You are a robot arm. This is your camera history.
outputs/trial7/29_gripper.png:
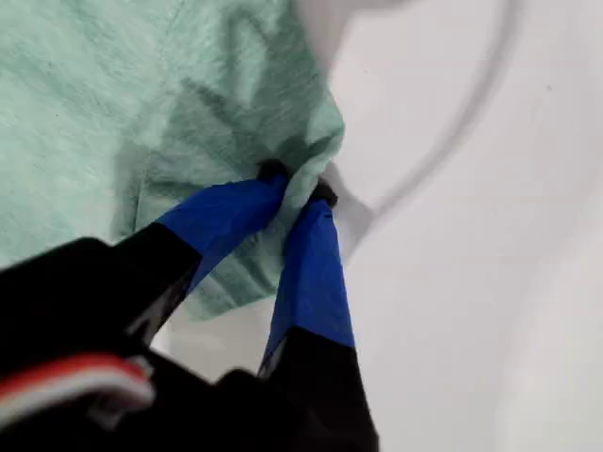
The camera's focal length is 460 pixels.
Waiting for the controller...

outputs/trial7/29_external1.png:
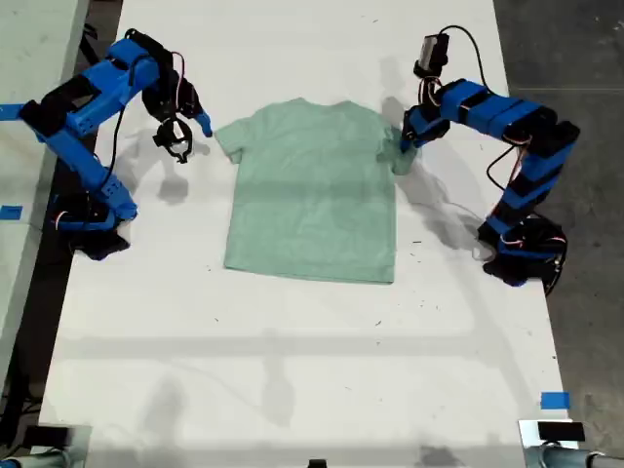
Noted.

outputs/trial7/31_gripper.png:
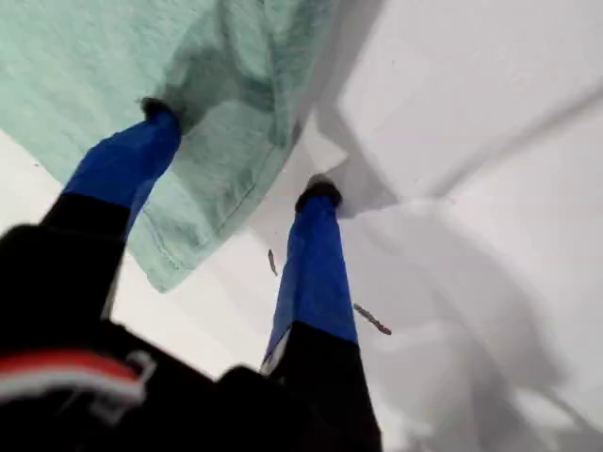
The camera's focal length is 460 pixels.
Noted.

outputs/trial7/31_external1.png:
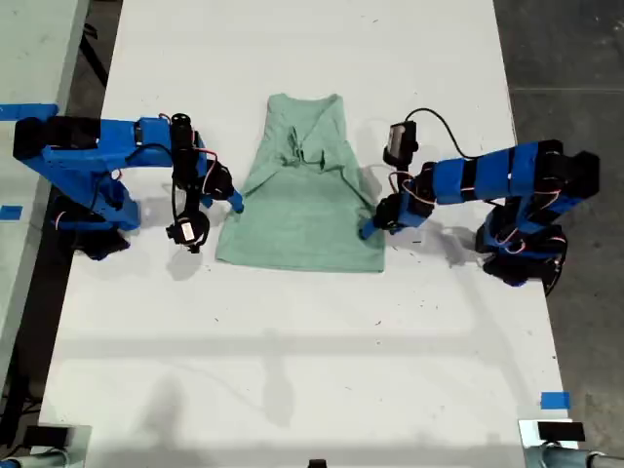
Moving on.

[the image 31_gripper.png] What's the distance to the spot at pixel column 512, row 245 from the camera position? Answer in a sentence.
The spot at pixel column 512, row 245 sits about 13.0 centimetres away.

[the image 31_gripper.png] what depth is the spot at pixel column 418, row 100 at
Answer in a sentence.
It's 11.4 centimetres away.

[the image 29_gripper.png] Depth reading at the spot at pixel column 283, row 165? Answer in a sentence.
It's 14.8 centimetres away.

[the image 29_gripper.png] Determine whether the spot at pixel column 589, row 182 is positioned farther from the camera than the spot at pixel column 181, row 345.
no

